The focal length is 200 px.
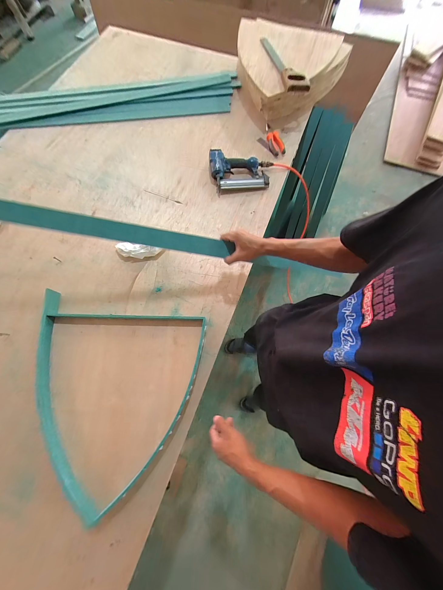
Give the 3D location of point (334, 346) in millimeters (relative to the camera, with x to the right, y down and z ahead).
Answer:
(155, 71, 280)

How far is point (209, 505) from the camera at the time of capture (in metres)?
1.205

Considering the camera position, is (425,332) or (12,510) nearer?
(425,332)

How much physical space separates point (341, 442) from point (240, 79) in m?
1.353

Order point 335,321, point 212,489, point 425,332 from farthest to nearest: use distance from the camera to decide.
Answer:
point 212,489, point 335,321, point 425,332

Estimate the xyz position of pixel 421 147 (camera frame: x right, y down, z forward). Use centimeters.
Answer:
(155.0, -114.4, 157.9)

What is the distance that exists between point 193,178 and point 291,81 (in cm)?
48.2

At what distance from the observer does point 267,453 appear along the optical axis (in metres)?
1.180

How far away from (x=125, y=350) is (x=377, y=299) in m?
0.618

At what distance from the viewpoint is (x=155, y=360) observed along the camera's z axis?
61.1cm

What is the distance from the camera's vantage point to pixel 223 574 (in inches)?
43.90

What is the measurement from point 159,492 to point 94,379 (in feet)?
1.100

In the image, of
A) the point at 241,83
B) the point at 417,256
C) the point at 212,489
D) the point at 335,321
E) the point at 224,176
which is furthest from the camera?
the point at 212,489

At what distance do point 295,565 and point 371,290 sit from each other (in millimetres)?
1931

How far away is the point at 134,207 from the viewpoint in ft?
2.593

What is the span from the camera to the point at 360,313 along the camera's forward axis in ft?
0.863

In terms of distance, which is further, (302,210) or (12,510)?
(302,210)

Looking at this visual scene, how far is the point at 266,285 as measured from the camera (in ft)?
4.868

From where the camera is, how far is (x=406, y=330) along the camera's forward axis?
192 mm

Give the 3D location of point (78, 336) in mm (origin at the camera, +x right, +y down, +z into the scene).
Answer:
(-429, 123, 613)

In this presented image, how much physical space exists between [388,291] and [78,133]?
4.078 ft

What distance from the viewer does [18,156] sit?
84.4cm
